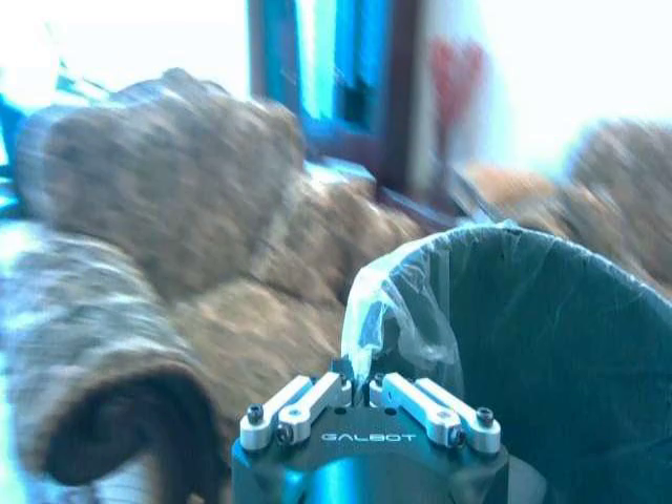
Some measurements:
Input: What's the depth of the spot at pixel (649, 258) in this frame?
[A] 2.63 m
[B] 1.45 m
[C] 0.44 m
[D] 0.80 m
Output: B
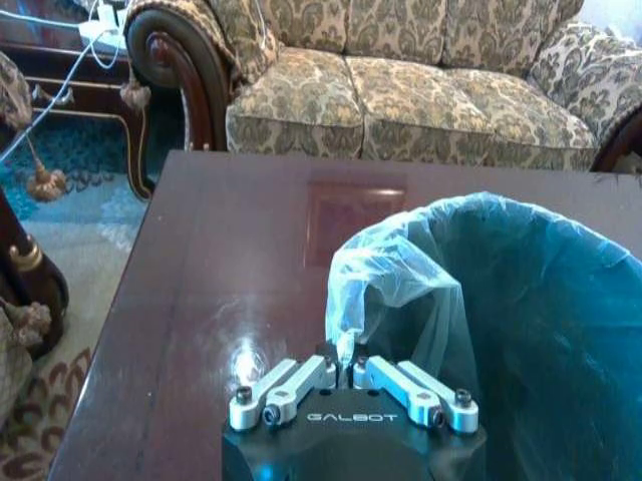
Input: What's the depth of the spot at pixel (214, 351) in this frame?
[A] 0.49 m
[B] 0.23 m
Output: A
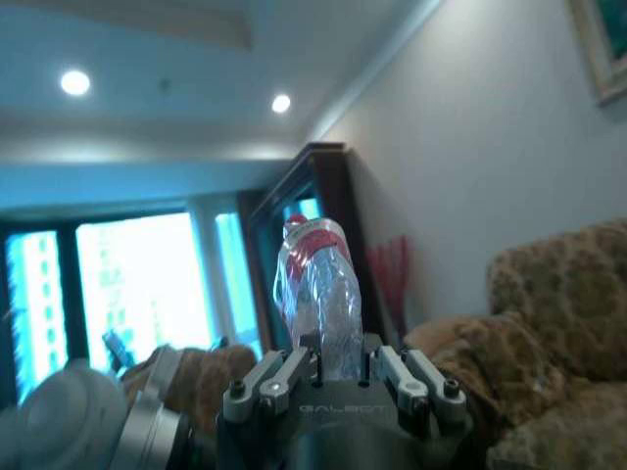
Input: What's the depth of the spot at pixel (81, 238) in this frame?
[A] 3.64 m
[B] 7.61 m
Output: A
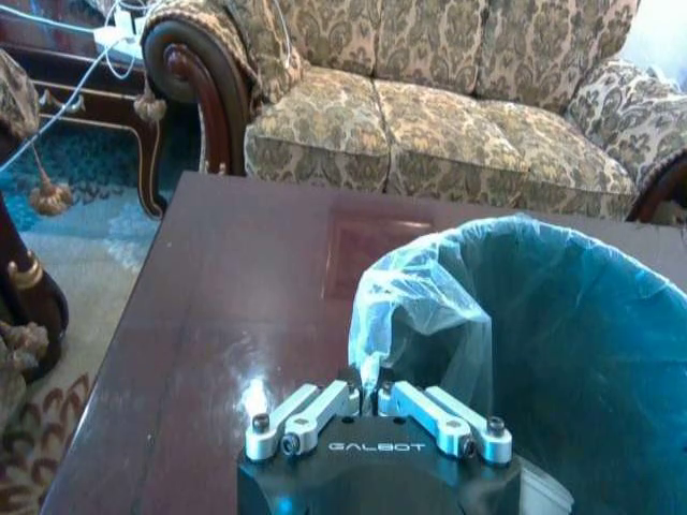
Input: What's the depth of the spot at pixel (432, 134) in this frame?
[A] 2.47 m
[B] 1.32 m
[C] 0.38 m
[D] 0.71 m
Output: B
